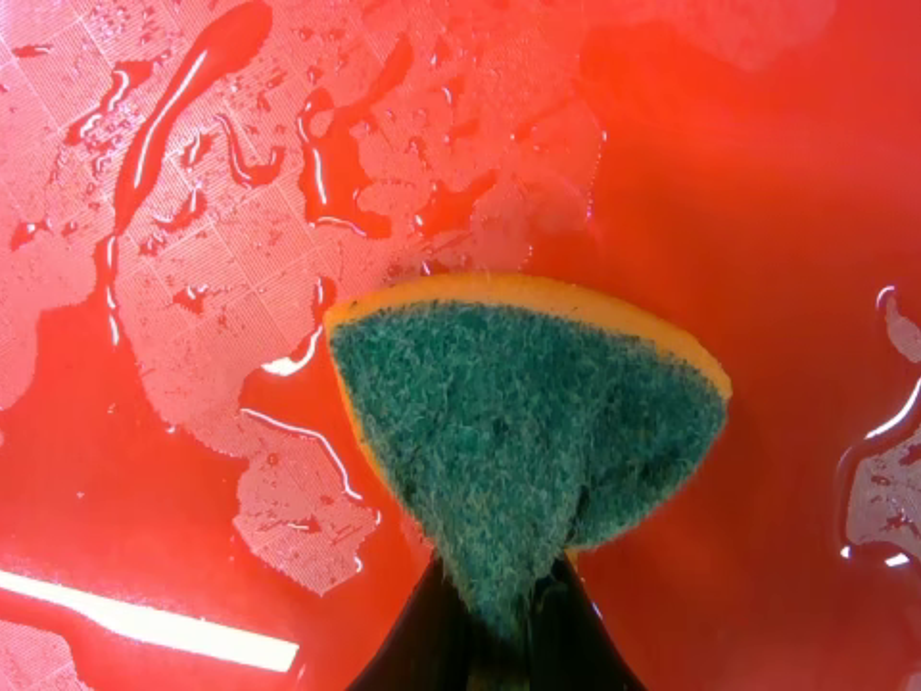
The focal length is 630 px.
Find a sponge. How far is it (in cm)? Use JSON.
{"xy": [534, 400], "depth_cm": 8.2}
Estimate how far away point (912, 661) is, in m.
0.11
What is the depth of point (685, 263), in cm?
10.5
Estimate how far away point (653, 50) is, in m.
0.10
